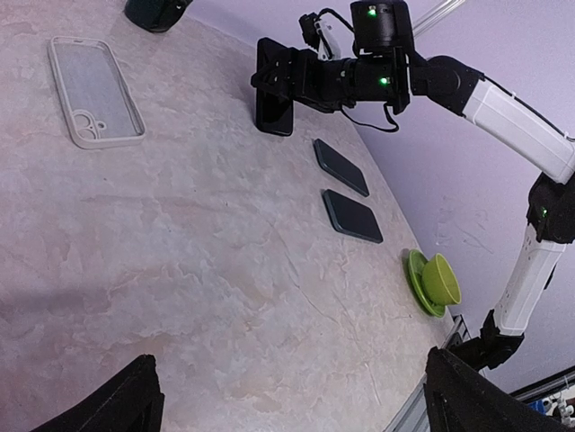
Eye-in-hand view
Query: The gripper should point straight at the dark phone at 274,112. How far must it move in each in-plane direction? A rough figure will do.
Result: 2 cm left, then 3 cm up
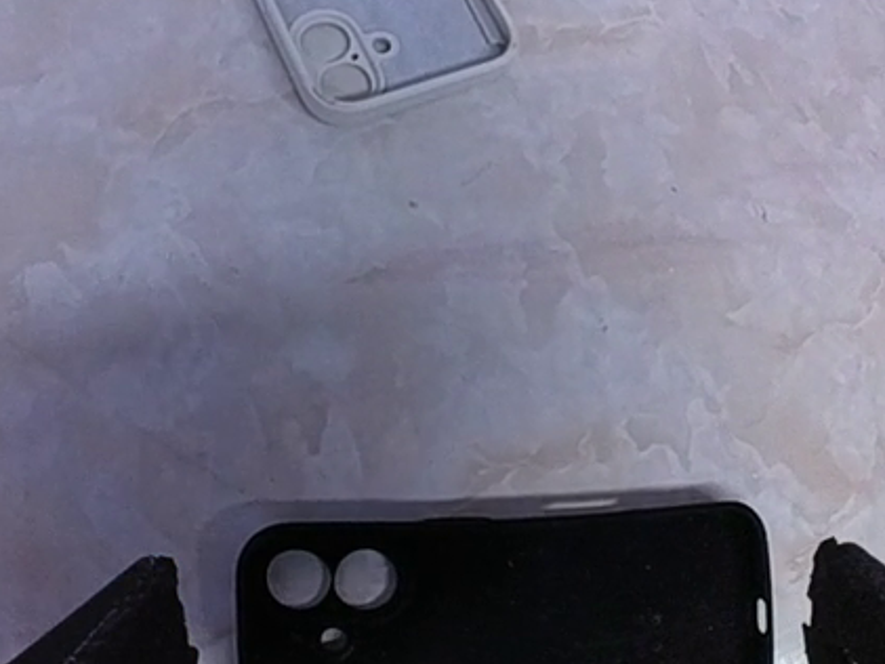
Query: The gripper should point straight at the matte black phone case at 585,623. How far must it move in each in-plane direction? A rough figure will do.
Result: 3 cm right, then 9 cm down
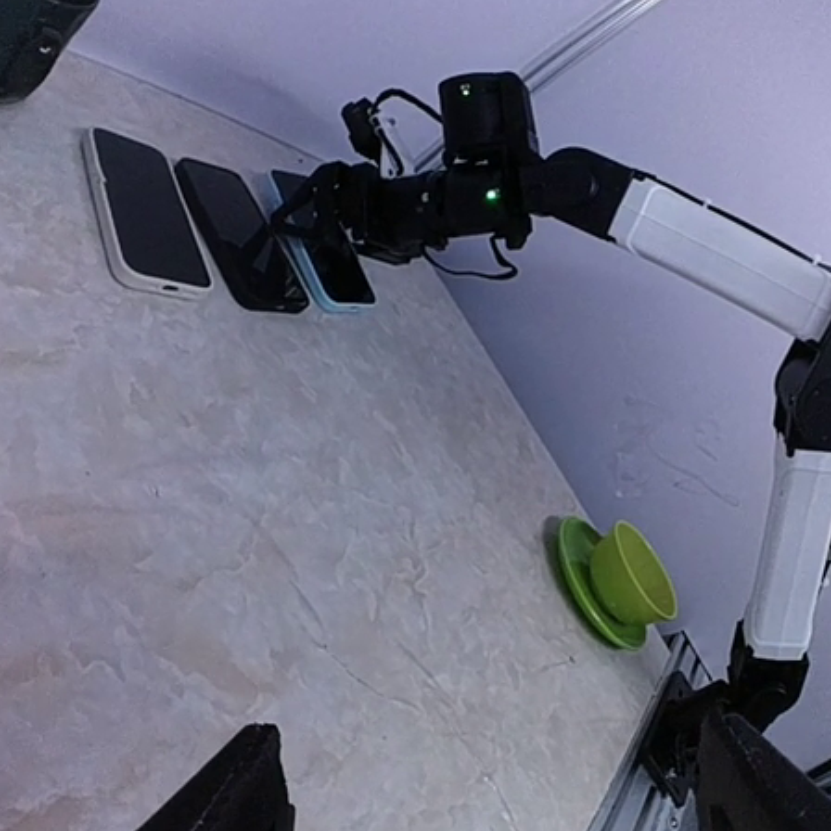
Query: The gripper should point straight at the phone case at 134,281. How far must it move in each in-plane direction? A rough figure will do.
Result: 20 cm left, then 2 cm up
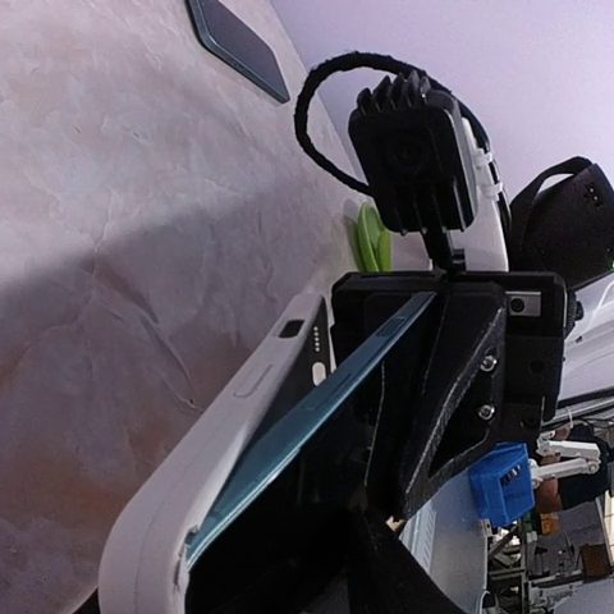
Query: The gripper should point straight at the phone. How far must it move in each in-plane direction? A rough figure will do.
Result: 3 cm left, then 14 cm up
